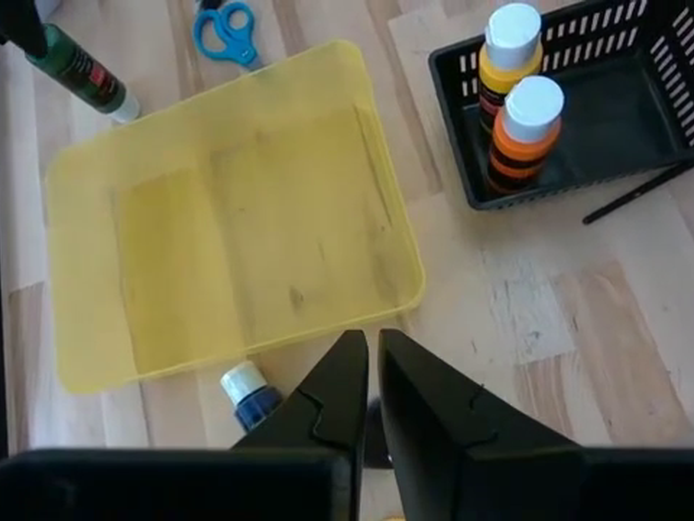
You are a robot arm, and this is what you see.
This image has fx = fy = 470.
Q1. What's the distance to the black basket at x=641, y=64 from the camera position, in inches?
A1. It's about 12.3 in away.

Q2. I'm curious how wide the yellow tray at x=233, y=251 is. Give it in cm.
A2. Close to 26.2 cm.

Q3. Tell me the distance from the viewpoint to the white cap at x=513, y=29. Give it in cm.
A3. I'd estimate 24.0 cm.

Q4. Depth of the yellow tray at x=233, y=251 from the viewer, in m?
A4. About 0.373 m from the camera.

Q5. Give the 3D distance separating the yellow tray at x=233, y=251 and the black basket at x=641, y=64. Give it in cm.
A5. About 31.9 cm apart.

